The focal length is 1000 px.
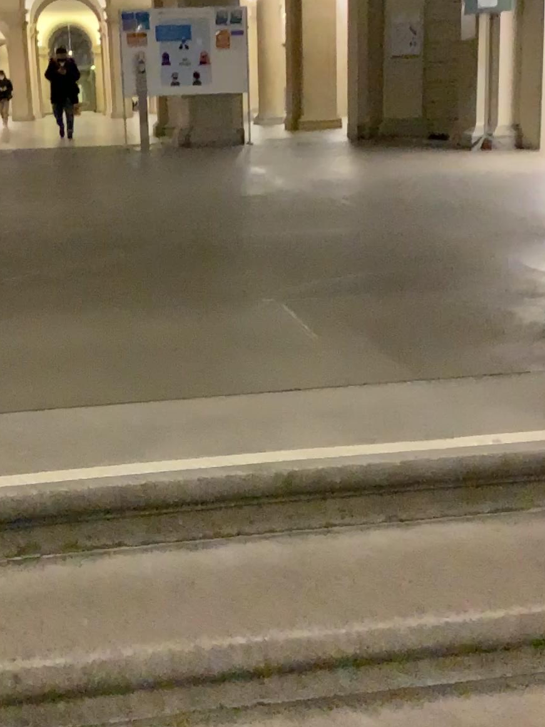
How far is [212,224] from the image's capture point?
191 inches

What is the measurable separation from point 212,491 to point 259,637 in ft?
1.20

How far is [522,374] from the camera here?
2.35 m

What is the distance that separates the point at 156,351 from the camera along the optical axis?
2.60 m

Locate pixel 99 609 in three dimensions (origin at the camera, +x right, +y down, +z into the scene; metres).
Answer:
(-0.28, 0.39, 1.61)

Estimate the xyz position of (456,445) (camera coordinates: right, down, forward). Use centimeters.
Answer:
(34, 15, 191)

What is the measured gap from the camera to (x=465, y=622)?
1619 mm

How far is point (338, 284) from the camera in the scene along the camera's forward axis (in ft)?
11.3

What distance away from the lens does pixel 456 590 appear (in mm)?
1675

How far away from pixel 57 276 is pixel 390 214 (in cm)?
191

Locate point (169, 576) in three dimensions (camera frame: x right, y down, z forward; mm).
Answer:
(-175, 361, 1715)

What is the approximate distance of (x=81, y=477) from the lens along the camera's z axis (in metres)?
1.79

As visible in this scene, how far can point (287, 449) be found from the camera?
189cm

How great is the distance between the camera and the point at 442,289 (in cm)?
333
